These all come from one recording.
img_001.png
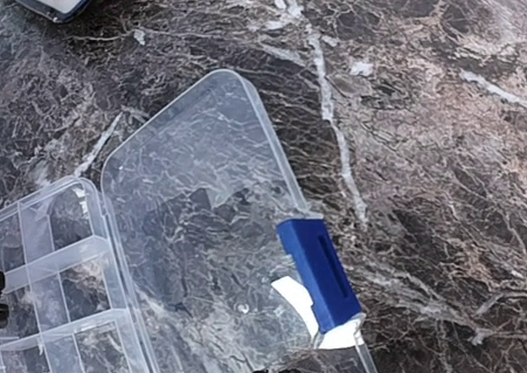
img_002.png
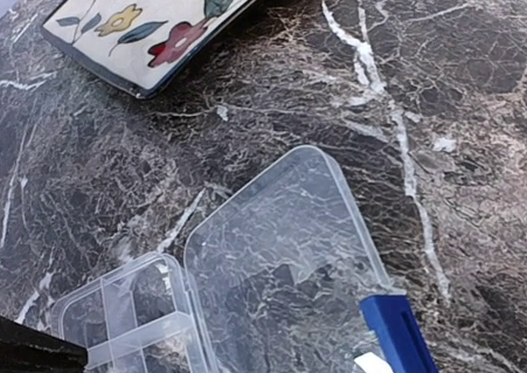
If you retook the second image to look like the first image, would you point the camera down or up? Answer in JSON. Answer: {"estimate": "down"}
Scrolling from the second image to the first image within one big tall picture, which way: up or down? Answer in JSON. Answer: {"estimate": "down"}
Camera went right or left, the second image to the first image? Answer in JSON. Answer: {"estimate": "right"}
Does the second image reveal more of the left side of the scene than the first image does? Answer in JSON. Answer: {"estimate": "yes"}
